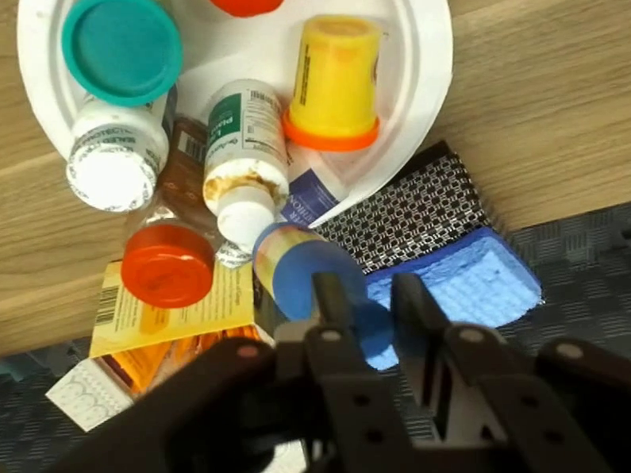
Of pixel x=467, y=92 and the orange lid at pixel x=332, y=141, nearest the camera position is the orange lid at pixel x=332, y=141.
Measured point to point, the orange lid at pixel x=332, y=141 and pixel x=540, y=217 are 19.5cm apart.
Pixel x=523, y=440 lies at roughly 9.1cm from the camera.
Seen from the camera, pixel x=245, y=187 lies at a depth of 26.4cm.
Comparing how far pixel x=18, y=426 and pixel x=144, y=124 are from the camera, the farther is pixel x=18, y=426.
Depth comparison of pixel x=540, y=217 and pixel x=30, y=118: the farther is pixel x=540, y=217.
